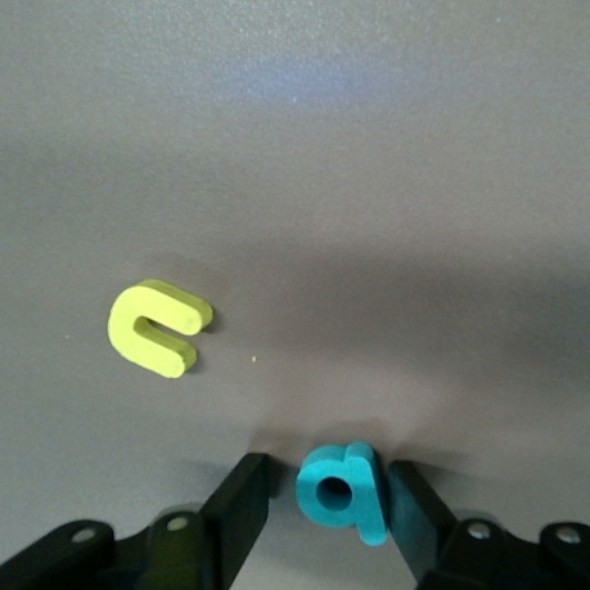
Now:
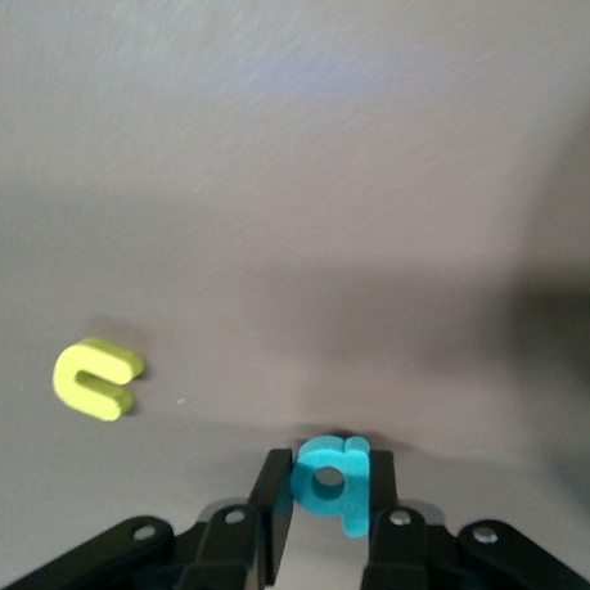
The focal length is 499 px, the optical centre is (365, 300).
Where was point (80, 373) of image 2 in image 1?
[140, 320]
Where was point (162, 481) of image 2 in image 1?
[224, 450]
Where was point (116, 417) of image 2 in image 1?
[179, 374]
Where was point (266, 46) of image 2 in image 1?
out of view
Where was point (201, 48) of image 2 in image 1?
out of view
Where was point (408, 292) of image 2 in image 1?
[538, 243]
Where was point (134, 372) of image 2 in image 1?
[202, 322]
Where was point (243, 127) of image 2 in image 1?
[358, 28]
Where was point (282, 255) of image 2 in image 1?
[390, 190]
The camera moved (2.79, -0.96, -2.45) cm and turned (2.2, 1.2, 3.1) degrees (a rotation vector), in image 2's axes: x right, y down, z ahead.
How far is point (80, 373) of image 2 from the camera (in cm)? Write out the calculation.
Same point in image 1: (140, 320)
Lens distortion: small
Without the rotation = (140, 320) rotated by (-2.2, -1.2, -3.1) degrees = (129, 352)
Parallax in x = 129 - 80 = 49 px
Pixels from centre = 129 - 365 = -236 px
Depth = (focal length * move right - pixels from centre * move ahead) / parallax = (499 * 2.79 - (-236) * (-2.45)) / 49 = (1392.21 - 578.2) / 49 = 814.01 / 49 = 16.6 cm
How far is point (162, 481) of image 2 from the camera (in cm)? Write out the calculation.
Same point in image 1: (224, 450)
Lens distortion: small
Without the rotation = (224, 450) rotated by (-2.2, -1.2, -3.1) degrees = (220, 480)
Parallax in x = 220 - 162 = 58 px
Pixels from centre = 220 - 365 = -145 px
Depth = (focal length * move right - pixels from centre * move ahead) / parallax = (499 * 2.79 - (-145) * (-2.45)) / 58 = (1392.21 - 355.25) / 58 = 1036.96 / 58 = 17.9 cm
